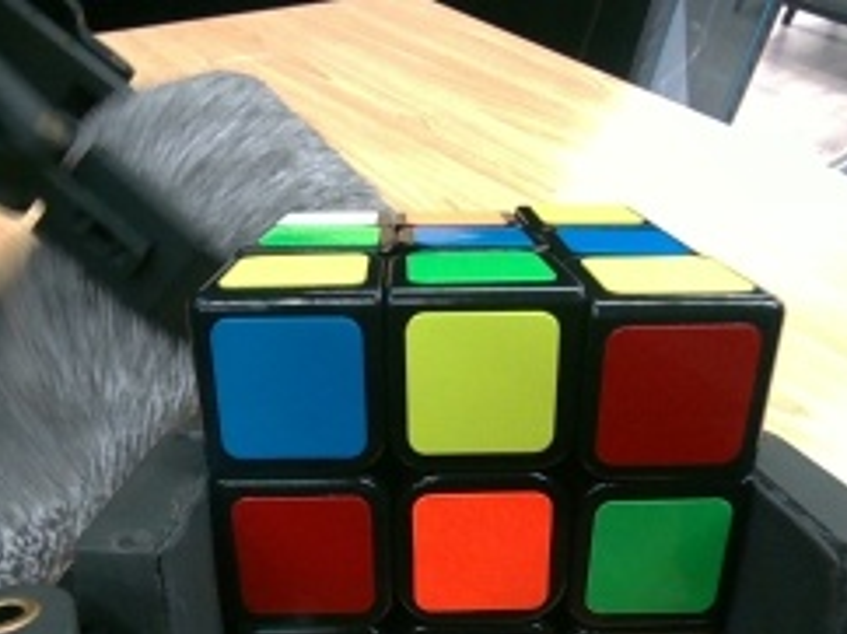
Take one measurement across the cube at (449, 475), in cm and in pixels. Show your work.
Real size ~ 5.7 cm
Opposite edges: (211, 481), (750, 469)
Apparent size = sqrt((750 - 211)**2 + (481 - 469)**2) = 539 px
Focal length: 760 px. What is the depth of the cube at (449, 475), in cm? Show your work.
Distance = focal length * real size / apparent size = 760 * 5.7 / 539 = 8.0 cm
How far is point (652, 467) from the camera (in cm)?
7.9
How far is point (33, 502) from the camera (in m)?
0.204
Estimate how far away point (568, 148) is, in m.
0.439
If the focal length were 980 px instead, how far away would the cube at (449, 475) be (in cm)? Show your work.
Distance = focal length * real size / apparent size = 980 * 5.7 / 539 = 10.4 cm
